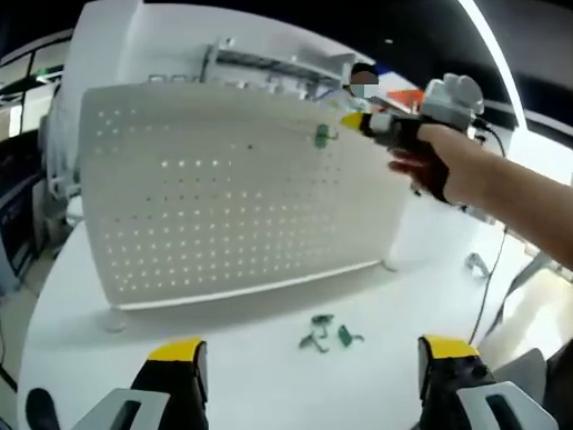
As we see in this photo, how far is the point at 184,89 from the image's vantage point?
27.4 centimetres

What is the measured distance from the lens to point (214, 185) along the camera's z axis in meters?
0.352

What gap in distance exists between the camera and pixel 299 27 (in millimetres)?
2394

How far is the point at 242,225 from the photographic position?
401 millimetres

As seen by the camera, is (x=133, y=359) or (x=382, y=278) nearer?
(x=133, y=359)

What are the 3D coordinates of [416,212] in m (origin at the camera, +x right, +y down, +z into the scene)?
(0.773, -0.023, 1.255)

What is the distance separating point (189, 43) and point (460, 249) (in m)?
3.051

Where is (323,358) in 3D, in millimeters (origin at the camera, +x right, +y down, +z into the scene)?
(55, 228, 324)

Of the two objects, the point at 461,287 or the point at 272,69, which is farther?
the point at 272,69

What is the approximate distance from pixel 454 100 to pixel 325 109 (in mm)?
230

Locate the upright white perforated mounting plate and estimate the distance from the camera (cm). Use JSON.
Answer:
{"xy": [240, 187], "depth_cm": 37.3}

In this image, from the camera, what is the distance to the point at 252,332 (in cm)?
36.2

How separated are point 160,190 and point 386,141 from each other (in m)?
0.321

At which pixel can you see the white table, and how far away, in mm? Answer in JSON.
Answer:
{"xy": [284, 403], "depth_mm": 241}

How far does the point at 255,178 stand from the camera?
1.244ft

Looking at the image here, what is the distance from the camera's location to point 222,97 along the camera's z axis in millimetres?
303

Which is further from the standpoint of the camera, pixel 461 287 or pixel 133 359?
pixel 461 287

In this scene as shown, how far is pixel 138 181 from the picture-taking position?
0.292m

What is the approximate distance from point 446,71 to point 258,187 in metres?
4.241
